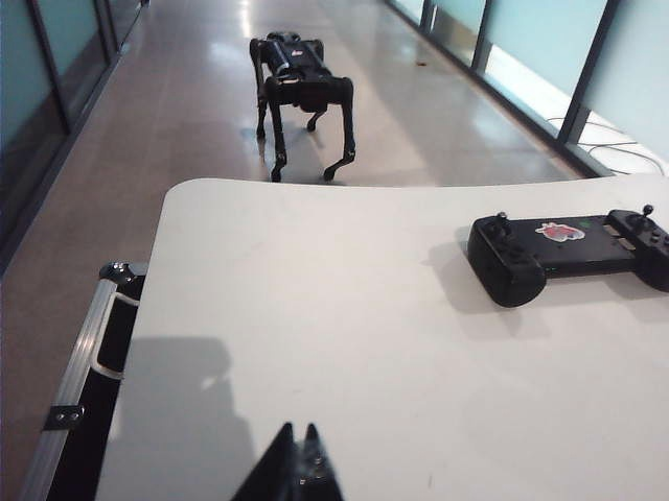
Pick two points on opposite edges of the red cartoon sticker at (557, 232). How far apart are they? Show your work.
Physical span ~ 4.9 cm
Edges: (536, 229), (583, 236)
Span in pixels = sqrt((583 - 536)**2 + (236 - 229)**2) = 48 px
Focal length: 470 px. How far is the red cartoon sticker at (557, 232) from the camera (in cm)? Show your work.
Depth = focal length * physical span / span in pixels = 470 * 4.9 / 48 = 48.0 cm
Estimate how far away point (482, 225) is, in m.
0.494
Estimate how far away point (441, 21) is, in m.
3.575
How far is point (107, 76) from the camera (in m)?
2.669
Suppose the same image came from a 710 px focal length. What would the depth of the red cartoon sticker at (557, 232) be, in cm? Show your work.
Depth = focal length * physical span / span in pixels = 710 * 4.9 / 48 = 72.5 cm
